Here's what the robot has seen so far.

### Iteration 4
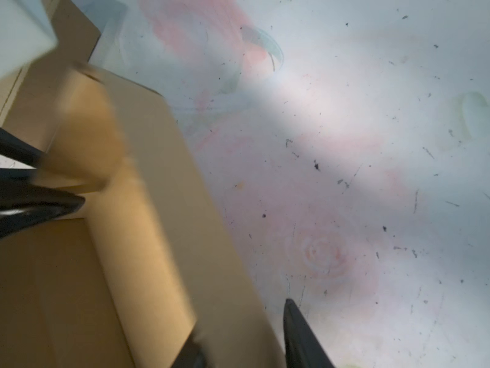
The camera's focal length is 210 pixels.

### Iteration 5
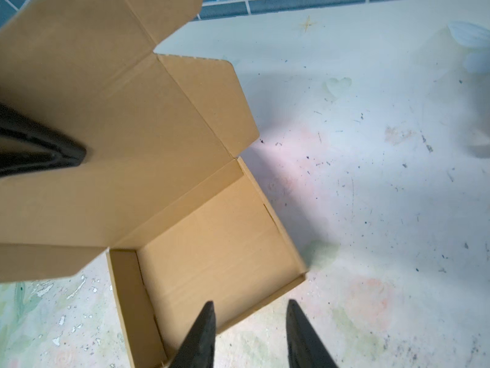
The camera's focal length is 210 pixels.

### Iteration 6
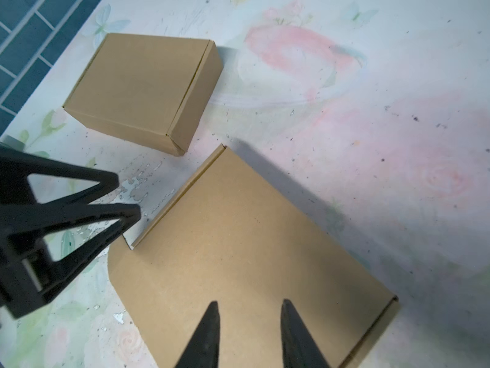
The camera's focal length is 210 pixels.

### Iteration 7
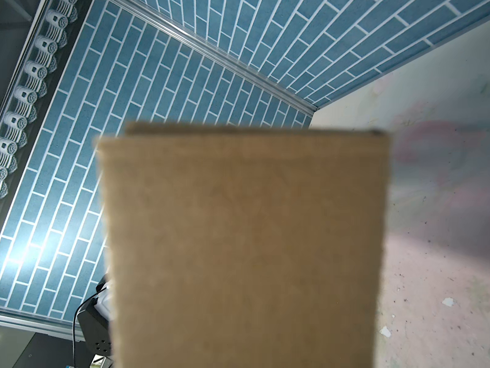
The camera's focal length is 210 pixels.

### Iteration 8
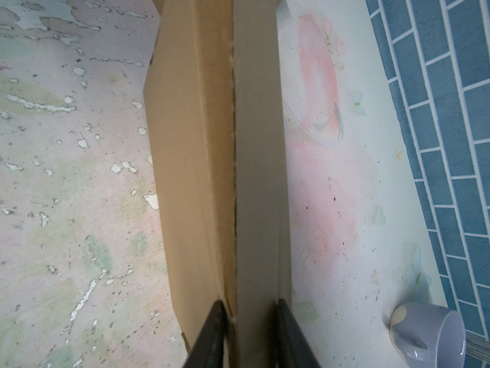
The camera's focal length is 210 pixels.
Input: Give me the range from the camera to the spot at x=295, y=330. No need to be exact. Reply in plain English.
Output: The distance between the lens and the spot at x=295, y=330 is 7 cm.
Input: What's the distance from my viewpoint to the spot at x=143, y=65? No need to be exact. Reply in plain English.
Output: Along the camera's viewing axis, the spot at x=143, y=65 is 21 cm out.
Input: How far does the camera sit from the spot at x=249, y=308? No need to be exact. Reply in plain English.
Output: The spot at x=249, y=308 sits 8 cm from the camera.
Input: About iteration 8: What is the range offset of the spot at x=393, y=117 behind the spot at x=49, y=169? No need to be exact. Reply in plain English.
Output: The spot at x=393, y=117 sits deeper in the scene than the spot at x=49, y=169, by 25 cm.
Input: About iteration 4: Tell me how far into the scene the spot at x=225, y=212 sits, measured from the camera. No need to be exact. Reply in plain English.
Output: The picture puts the spot at x=225, y=212 at a depth of 19 cm.
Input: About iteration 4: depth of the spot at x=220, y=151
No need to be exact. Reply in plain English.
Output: The spot at x=220, y=151 appears at a camera distance of 19 cm.
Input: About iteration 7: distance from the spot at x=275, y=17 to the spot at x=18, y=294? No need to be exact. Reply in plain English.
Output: The straight-line distance between the spot at x=275, y=17 and the spot at x=18, y=294 is 110 cm.
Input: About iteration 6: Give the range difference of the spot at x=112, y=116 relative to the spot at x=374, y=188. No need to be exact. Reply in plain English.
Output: From the viewpoint, the spot at x=112, y=116 is farther than the spot at x=374, y=188 by approximately 7 cm.
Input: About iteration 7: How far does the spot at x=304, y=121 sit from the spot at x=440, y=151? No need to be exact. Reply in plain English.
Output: The estimated distance from the spot at x=304, y=121 to the spot at x=440, y=151 is 59 cm.
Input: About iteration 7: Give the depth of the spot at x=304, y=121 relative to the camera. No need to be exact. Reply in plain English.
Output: Seen from the camera, the spot at x=304, y=121 lies at a depth of 88 cm.
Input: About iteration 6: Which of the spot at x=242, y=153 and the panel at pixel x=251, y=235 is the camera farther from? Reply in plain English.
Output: Measured from the camera, the farther of the spot at x=242, y=153 and the panel at pixel x=251, y=235 is the spot at x=242, y=153.
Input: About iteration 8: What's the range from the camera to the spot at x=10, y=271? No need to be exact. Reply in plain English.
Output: The depth of the spot at x=10, y=271 is 15 cm.
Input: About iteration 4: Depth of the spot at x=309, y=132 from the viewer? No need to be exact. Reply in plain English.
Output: The spot at x=309, y=132 is at a depth of 18 cm.
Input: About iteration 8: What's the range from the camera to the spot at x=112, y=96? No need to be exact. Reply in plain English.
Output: Judging by eye, the spot at x=112, y=96 is 19 cm from the camera.
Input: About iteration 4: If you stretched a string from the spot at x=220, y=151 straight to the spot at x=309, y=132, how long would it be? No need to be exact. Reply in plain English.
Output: Between the spot at x=220, y=151 and the spot at x=309, y=132, the distance is 8 cm.
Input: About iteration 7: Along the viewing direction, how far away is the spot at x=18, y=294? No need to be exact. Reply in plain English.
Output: The estimated depth of the spot at x=18, y=294 from the camera is 67 cm.
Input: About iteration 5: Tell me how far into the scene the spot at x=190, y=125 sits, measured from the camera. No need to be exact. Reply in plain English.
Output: From where the picture was taken, the spot at x=190, y=125 is about 17 cm away.
